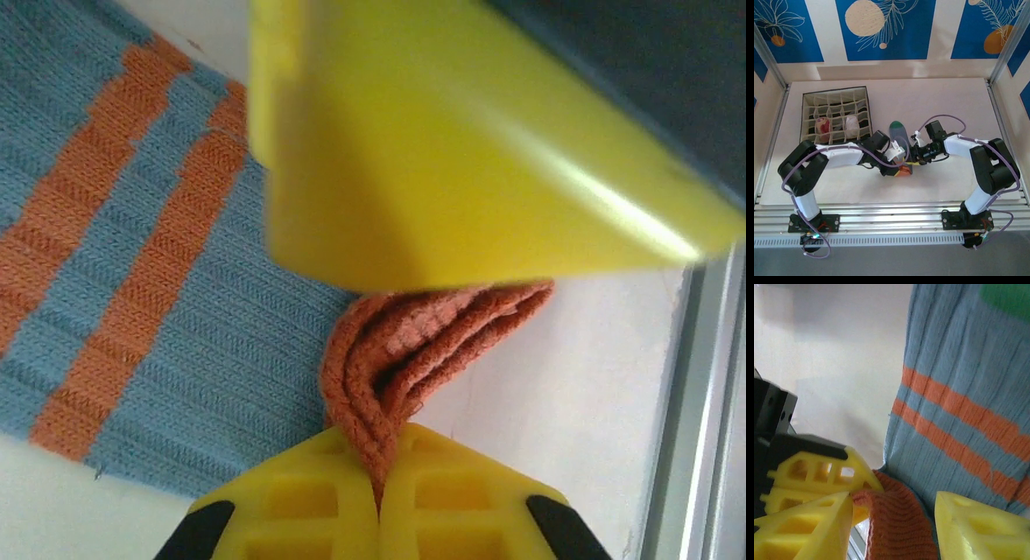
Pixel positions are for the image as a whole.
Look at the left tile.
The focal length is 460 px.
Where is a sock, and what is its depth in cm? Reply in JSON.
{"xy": [174, 315], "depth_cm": 10.0}
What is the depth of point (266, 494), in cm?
6.5
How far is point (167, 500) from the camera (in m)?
0.098
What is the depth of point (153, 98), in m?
0.101
